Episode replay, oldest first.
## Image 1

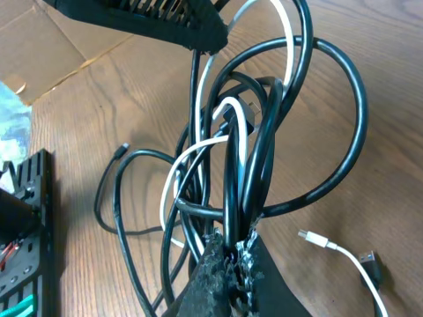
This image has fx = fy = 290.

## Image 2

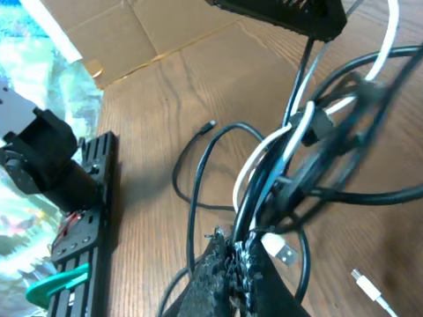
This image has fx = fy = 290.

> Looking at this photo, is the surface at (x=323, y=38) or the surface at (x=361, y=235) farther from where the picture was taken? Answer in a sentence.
The surface at (x=361, y=235) is further away.
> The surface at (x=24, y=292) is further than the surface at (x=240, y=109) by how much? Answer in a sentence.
The surface at (x=24, y=292) is 34.3 inches farther back.
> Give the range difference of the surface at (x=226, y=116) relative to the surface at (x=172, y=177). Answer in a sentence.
My estimate is 2.7 inches.
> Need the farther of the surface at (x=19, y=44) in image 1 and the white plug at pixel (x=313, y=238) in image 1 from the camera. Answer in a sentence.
The farther one is the surface at (x=19, y=44) in image 1.
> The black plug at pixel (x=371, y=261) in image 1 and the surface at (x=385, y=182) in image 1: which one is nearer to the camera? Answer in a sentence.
It looks like the black plug at pixel (x=371, y=261) in image 1 is nearer.
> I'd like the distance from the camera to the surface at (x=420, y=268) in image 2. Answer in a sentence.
I'd say 8.9 inches.
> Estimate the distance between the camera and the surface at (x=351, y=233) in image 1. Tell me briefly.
Maybe 9.7 inches.
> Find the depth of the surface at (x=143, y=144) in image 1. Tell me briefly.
Somewhere near 18.8 inches.
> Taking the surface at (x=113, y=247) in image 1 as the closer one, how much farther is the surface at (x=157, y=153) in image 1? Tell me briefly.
Roughly 2.8 inches.
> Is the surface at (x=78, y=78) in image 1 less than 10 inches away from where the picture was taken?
no
